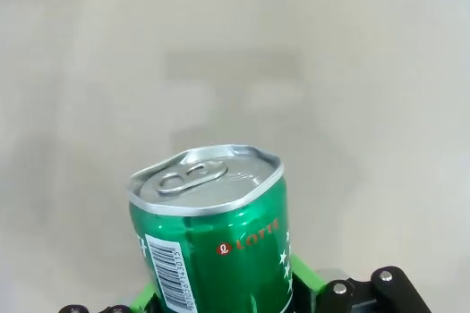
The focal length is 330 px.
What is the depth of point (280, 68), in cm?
18.5
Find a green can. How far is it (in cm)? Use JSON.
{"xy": [209, 207], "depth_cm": 8.9}
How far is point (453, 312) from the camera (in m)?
0.240
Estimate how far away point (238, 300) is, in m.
0.097
